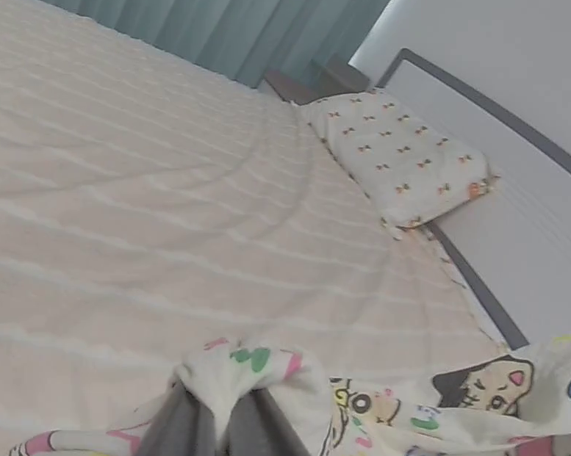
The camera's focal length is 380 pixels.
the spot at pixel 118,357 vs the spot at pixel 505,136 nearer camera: spot at pixel 118,357
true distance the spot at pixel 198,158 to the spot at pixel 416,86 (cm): 108.7
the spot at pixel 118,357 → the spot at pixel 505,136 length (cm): 120.5
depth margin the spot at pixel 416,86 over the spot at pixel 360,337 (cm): 84.4
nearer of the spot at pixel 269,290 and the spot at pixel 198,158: spot at pixel 269,290
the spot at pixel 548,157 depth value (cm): 98.2
